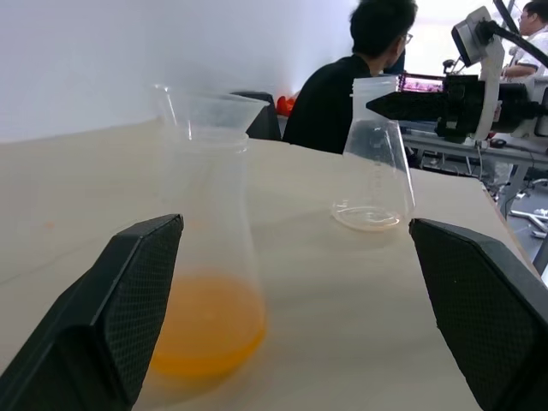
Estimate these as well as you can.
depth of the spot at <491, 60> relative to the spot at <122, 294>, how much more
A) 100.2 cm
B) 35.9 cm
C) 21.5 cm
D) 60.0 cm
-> C) 21.5 cm
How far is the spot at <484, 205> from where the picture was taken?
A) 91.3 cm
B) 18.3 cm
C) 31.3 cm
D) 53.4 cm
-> D) 53.4 cm
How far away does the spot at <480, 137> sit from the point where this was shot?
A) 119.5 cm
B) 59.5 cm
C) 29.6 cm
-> C) 29.6 cm
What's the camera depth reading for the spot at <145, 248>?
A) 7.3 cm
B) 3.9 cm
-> A) 7.3 cm
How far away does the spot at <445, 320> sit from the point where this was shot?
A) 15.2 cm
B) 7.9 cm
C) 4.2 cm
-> B) 7.9 cm
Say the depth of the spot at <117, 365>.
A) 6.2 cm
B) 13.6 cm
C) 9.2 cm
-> A) 6.2 cm
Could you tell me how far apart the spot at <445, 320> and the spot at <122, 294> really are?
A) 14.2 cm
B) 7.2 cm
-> B) 7.2 cm
